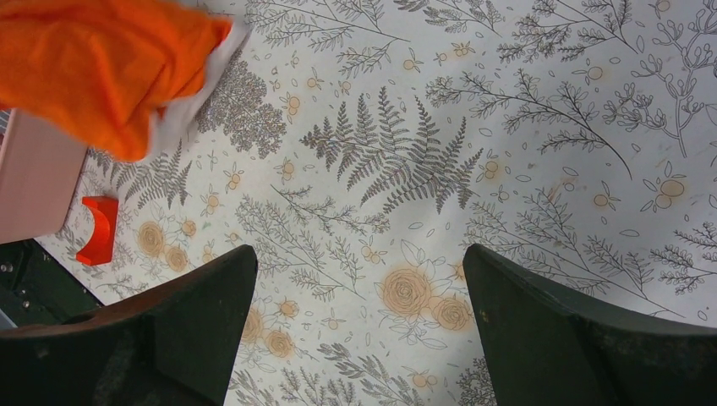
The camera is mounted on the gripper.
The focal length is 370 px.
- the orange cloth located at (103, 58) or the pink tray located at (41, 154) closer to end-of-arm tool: orange cloth
